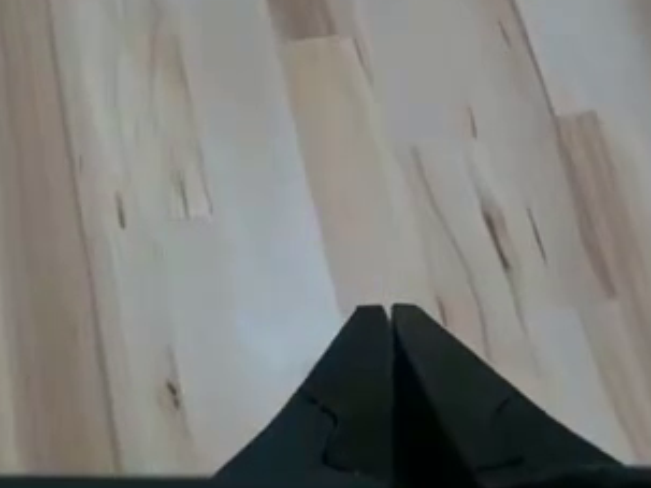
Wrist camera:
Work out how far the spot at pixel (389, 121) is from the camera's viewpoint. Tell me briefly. Along the camera's viewing axis, the spot at pixel (389, 121) is 32.9 centimeters out.
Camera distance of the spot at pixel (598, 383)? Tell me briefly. The spot at pixel (598, 383) is at a depth of 31.5 centimeters.
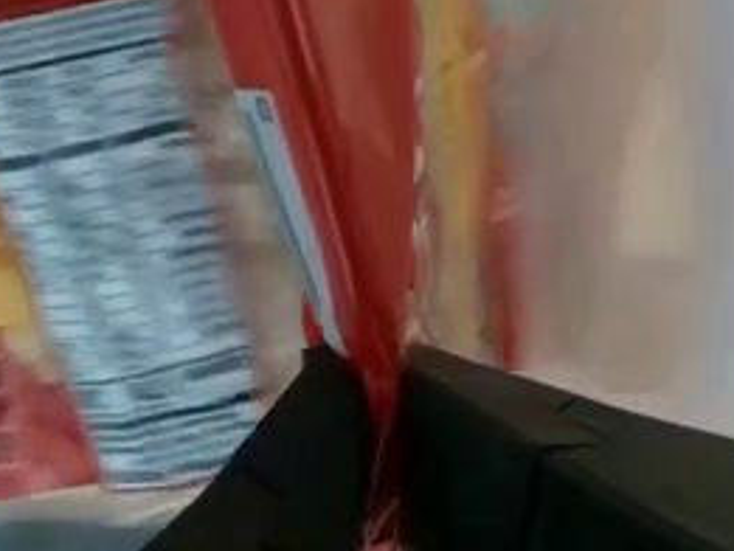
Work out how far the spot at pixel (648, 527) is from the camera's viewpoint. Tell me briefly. Along the camera's viewing axis, the spot at pixel (648, 527) is 5.7 centimeters out.
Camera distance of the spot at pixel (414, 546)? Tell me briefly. The spot at pixel (414, 546) is at a depth of 9.2 centimeters.
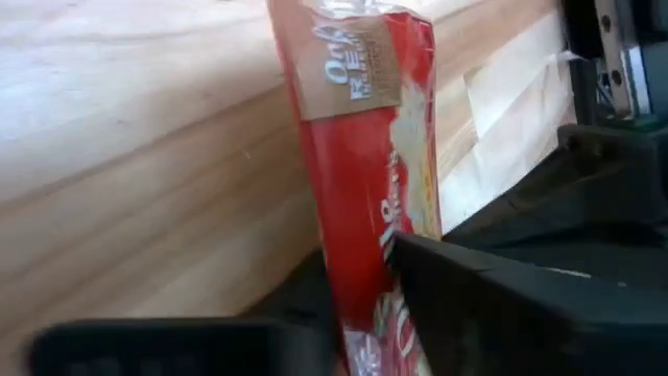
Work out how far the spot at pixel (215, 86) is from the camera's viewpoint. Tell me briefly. Along the camera's viewing axis, the spot at pixel (215, 86) is 8.2 centimeters out.
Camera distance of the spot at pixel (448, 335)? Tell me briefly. The spot at pixel (448, 335) is at a depth of 7.0 centimeters.
